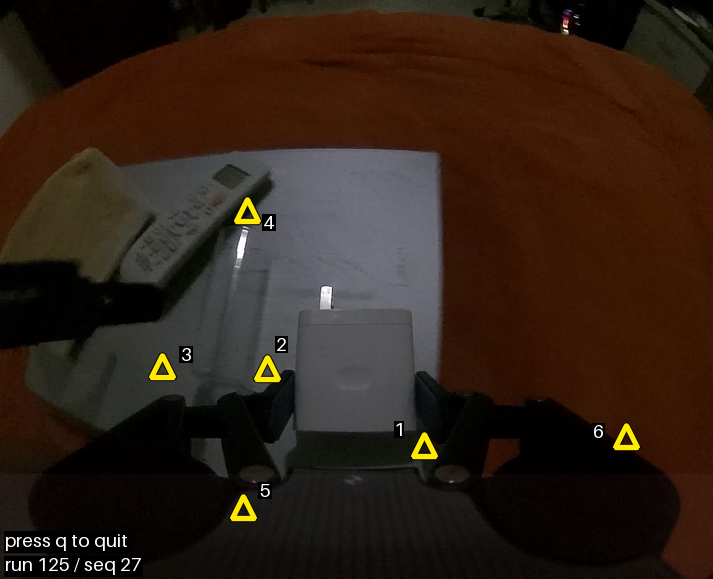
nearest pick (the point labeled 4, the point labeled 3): The point labeled 3
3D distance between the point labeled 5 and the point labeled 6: 0.243 m
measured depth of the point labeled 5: 0.046 m
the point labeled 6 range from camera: 0.164 m
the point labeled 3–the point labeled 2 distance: 0.071 m
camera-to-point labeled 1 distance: 0.151 m
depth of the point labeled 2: 0.168 m
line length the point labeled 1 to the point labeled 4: 0.179 m
